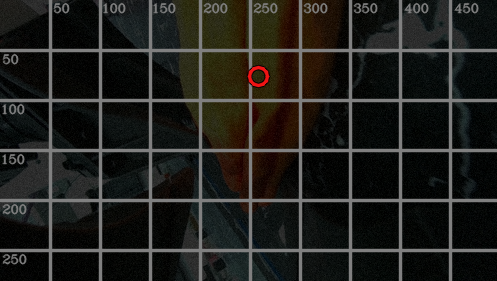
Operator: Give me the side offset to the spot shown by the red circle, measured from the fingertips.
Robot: right 11 millimetres
